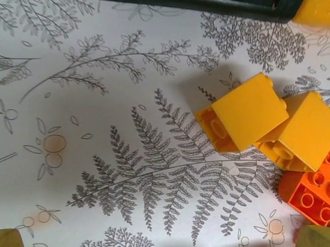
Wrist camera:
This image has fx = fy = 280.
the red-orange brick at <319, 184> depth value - 0.173 m
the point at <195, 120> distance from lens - 0.185 m
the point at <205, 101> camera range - 0.188 m
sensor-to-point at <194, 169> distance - 0.181 m
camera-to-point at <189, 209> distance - 0.177 m
